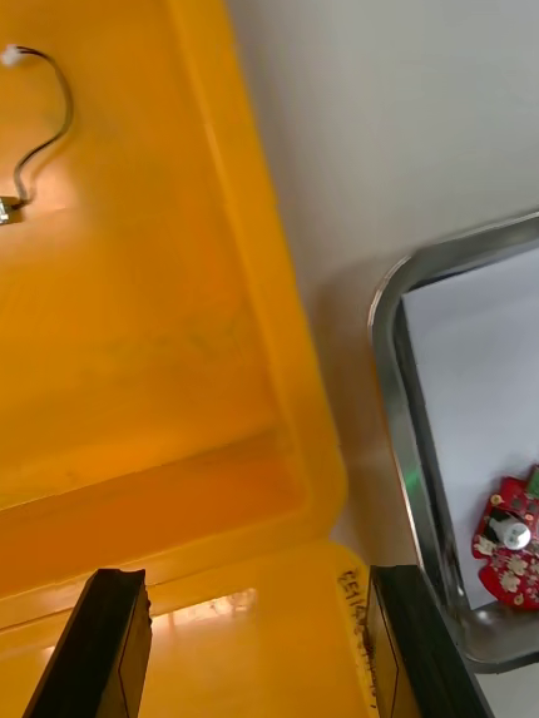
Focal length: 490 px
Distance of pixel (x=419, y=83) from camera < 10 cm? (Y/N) N
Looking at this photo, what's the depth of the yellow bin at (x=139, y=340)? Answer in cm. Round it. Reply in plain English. Seen from the camera, the yellow bin at (x=139, y=340) lies at a depth of 24 cm.
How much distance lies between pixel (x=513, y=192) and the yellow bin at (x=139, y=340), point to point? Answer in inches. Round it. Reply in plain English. Straight-line distance, pixel (x=513, y=192) to the yellow bin at (x=139, y=340): 8 in.
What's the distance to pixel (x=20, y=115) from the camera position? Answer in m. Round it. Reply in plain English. In this image, the depth of pixel (x=20, y=115) is roughly 0.20 m.
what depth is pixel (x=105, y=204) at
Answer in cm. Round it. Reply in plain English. Looking through the camera, pixel (x=105, y=204) is about 22 cm away.
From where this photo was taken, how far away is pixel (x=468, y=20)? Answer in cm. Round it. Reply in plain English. Pixel (x=468, y=20) has a depth from the camera of 21 cm.
